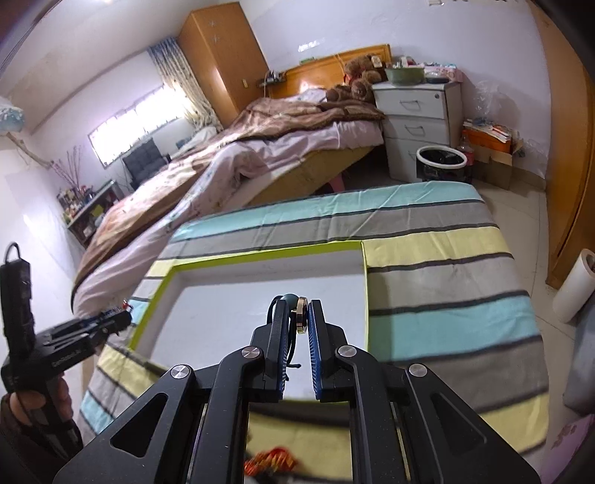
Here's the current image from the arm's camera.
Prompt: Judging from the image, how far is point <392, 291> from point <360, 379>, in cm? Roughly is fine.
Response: about 16 centimetres

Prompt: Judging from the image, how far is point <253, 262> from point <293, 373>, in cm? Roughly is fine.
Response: about 14 centimetres

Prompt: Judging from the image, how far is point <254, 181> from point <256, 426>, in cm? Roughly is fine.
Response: about 81 centimetres

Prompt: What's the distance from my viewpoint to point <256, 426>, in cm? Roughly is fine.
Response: about 15 centimetres

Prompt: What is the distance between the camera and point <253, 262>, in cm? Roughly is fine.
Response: about 27 centimetres

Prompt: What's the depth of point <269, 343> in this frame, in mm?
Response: about 85 millimetres

